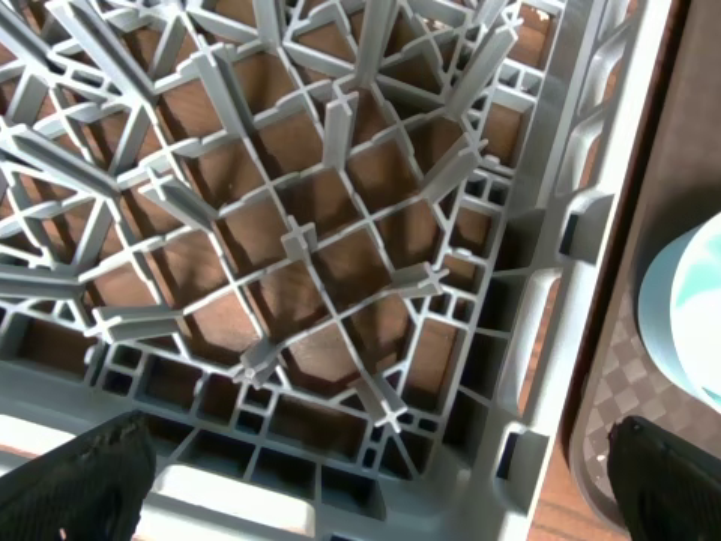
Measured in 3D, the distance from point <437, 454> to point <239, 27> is 25 centimeters.
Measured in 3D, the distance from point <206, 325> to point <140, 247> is 5 centimeters.
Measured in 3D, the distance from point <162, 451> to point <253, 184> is 14 centimeters.
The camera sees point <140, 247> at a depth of 25 centimeters.
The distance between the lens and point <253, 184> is 27 centimeters.
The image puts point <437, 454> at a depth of 25 centimeters.
